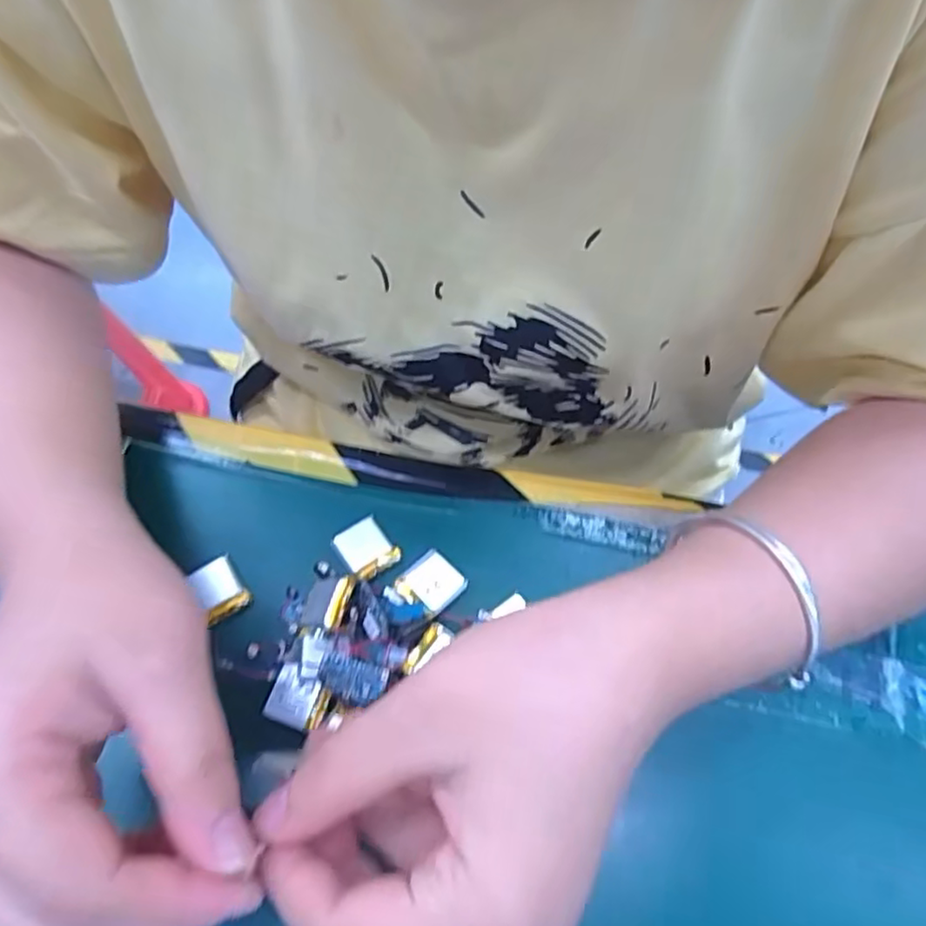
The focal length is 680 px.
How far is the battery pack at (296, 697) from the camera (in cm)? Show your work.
Edges: (297, 663), (273, 721)
Real size ≈ 2.4 cm
Apparent size = √((297 - 273)² + (721 - 663)²) = 63 px
Depth = focal length · real size / apparent size = 680 · 2.4 / 63 = 25.9 cm
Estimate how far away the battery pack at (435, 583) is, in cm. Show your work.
Edges: (448, 561), (408, 602)
Real size ≈ 2.4 cm
Apparent size = √((448 - 408)² + (602 - 561)²) = 57 px
Depth = focal length · real size / apparent size = 680 · 2.4 / 57 = 28.6 cm
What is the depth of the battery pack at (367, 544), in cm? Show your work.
Edges: (351, 525), (382, 572)
Real size ≈ 2.4 cm
Apparent size = √((382 - 351)² + (572 - 525)²) = 56 px
Depth = focal length · real size / apparent size = 680 · 2.4 / 56 = 29.1 cm
